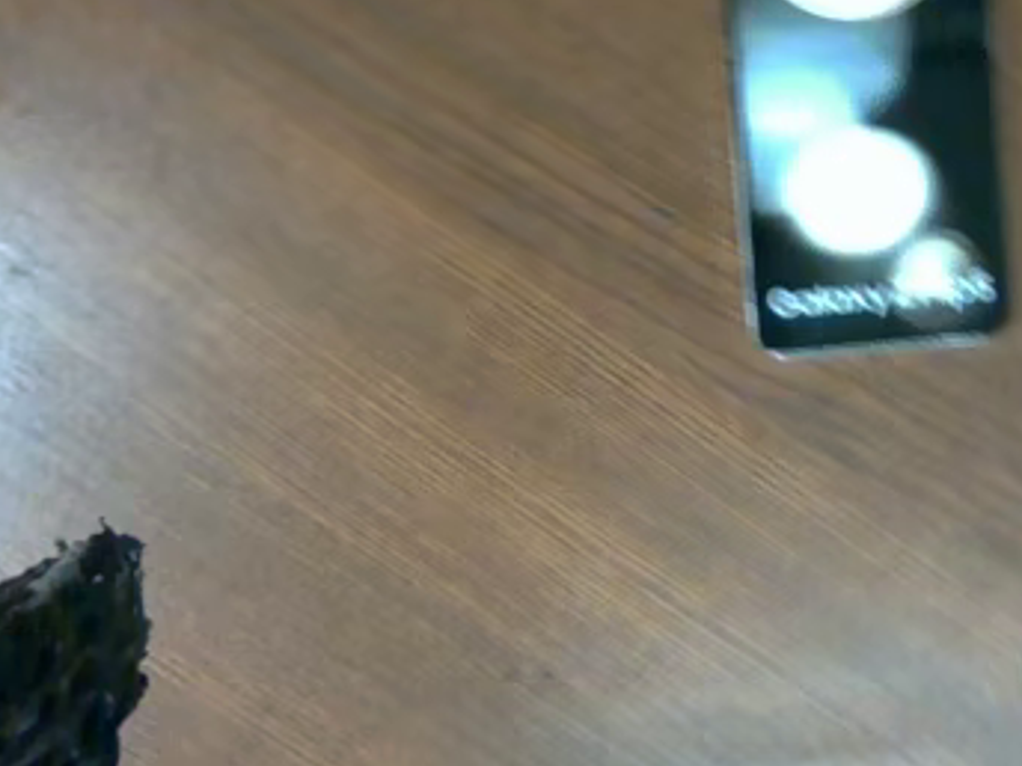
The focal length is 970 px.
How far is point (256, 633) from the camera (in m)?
0.292
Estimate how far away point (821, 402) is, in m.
0.277
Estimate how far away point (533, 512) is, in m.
0.284
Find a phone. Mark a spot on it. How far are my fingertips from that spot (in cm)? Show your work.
Where the fingertips would meet: pixel (600, 610), depth ≈ 9.5 cm
Phone: pixel (868, 197), depth ≈ 26.5 cm
Forward = object depth − fingertip depth = 26.5 − 9.5 = 17.0 cm
Right of the fingertips ≈ 7.2 cm
Down from the fingertips ≈ -5.3 cm
Straight-line distance = √(forward² + right² + down²) = √(17.0² + 7.2² + (-5.3)²) = 19.2 cm
